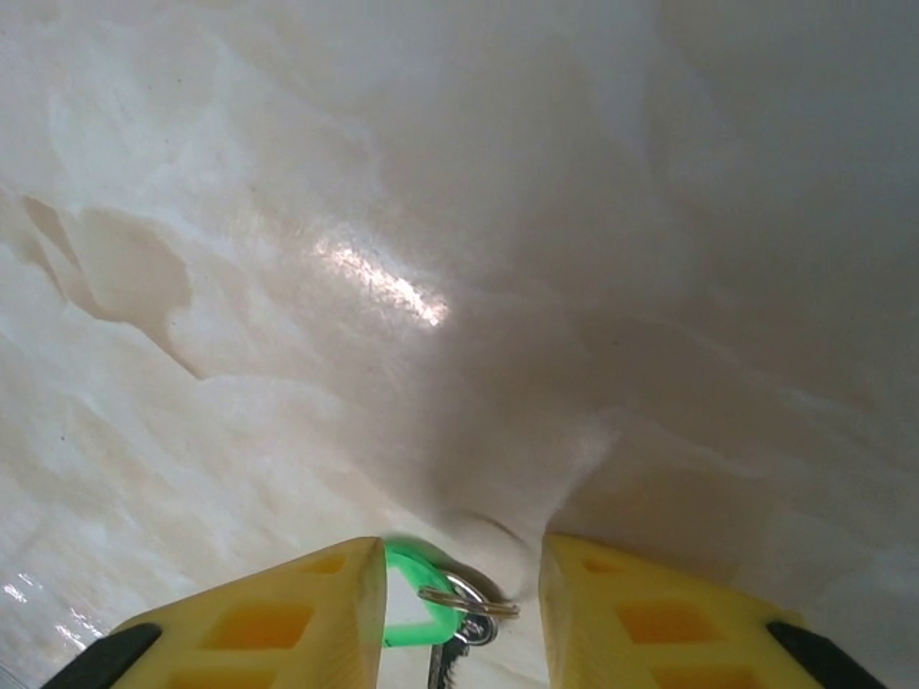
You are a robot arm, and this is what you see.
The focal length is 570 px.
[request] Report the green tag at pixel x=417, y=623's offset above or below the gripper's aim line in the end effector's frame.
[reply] down by 1.0 in
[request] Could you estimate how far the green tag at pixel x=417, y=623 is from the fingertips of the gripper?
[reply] 1.2 in
